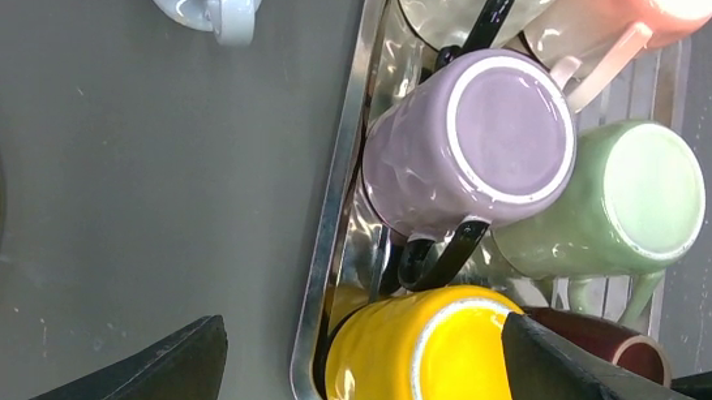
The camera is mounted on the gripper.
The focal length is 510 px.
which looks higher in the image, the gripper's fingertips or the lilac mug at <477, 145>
the lilac mug at <477, 145>
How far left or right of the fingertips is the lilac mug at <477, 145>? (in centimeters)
right 5.2 cm
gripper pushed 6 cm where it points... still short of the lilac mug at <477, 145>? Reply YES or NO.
YES
